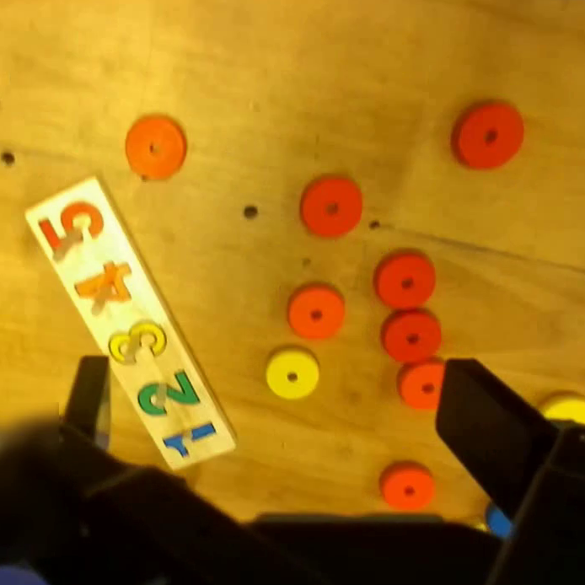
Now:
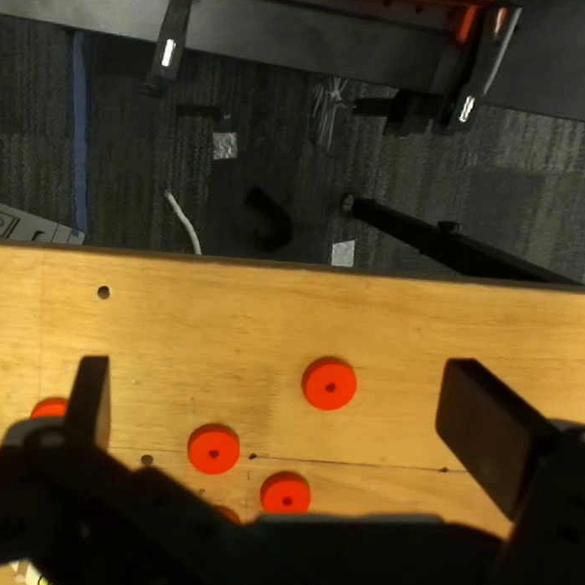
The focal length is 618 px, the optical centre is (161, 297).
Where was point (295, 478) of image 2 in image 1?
[421, 258]
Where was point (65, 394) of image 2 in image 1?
[170, 113]
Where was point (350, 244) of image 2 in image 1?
hidden
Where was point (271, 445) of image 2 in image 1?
[399, 212]
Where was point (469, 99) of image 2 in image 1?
out of view
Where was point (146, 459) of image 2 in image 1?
[249, 210]
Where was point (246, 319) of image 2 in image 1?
[402, 36]
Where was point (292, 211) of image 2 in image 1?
hidden
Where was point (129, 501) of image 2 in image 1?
on the gripper
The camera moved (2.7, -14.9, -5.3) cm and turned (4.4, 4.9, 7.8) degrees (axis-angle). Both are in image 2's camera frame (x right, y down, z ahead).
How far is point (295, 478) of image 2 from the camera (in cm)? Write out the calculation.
Same point in image 1: (421, 258)
Lens distortion: small
Corrected for the turn = (421, 258) rotated by (-4.4, -4.9, -7.8) degrees = (356, 276)
Parallax in y = 276 - 478 = -202 px
Pixels from centre = 276 - 297 = -21 px
Depth = (focal length · move down - pixels from centre · move ahead) / parallax = (618 · (-14.9) - (-21) · (-5.3)) / (-202) = (-9208.2 - 111.3) / (-202) = -9319.5 / (-202) = 46.1 cm
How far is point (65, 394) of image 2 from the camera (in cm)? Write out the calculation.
Same point in image 1: (170, 113)
Lens distortion: small
Corrected for the turn = (170, 113) rotated by (-4.4, -4.9, -7.8) degrees = (96, 167)
Parallax in y = 167 - 394 = -227 px
Pixels from centre = 167 - 297 = -130 px
Depth = (focal length · move down - pixels from centre · move ahead) / parallax = (618 · (-14.9) - (-130) · (-5.3)) / (-227) = (-9208.2 - 689) / (-227) = -9897.2 / (-227) = 43.6 cm
